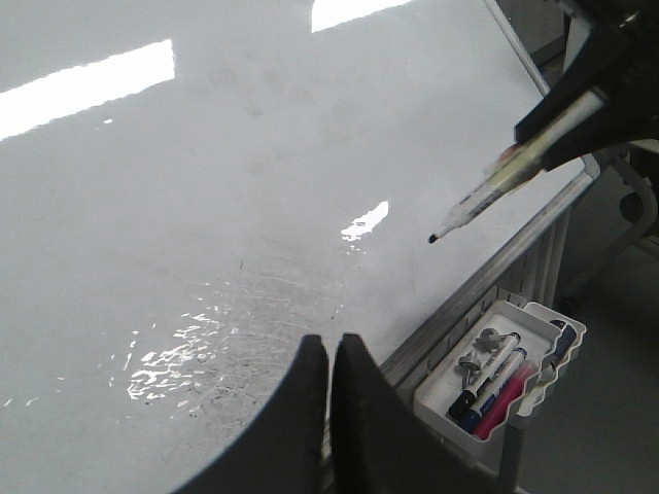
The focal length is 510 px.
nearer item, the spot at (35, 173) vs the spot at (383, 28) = the spot at (35, 173)
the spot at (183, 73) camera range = 349 mm
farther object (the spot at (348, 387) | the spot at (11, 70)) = the spot at (11, 70)
